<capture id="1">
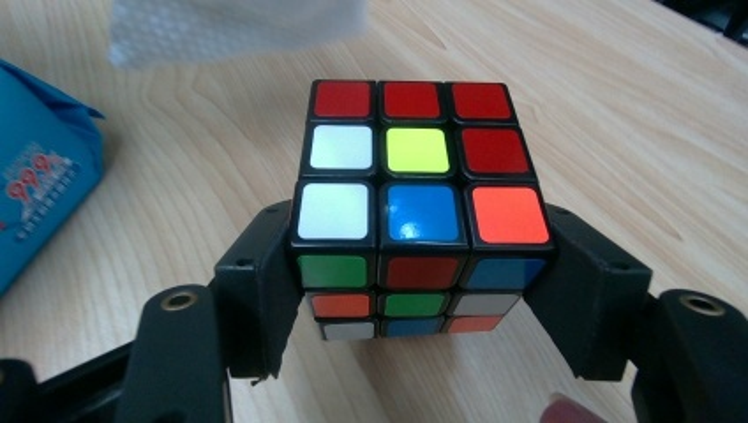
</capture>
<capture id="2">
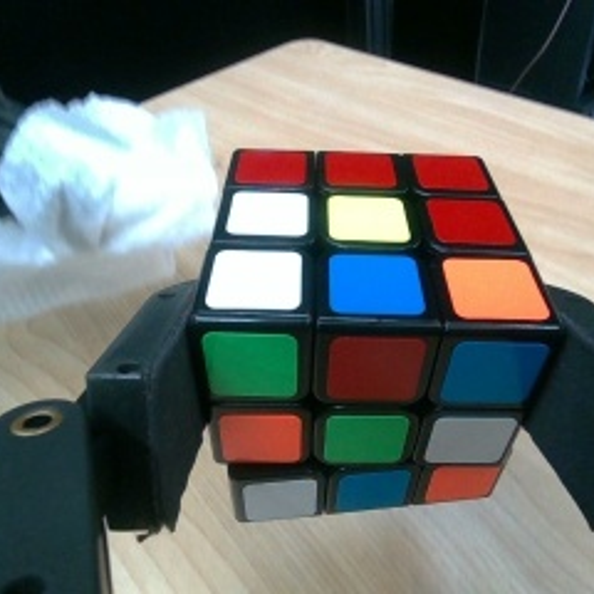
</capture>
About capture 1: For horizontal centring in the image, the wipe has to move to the right.
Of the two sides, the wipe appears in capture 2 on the left.
